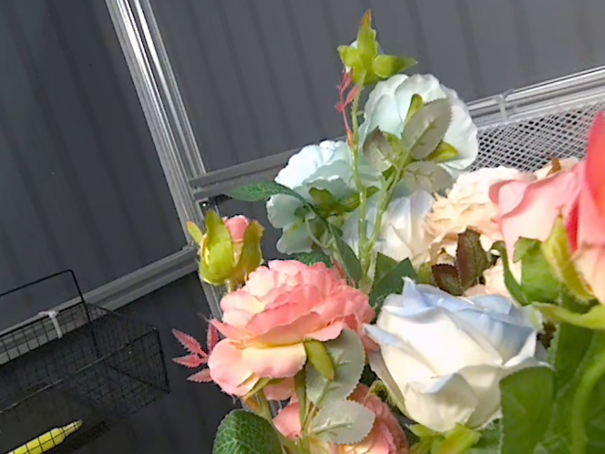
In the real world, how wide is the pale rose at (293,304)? 4.0 cm
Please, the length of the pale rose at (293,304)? 6.8 cm
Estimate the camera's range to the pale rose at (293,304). 24.6 cm
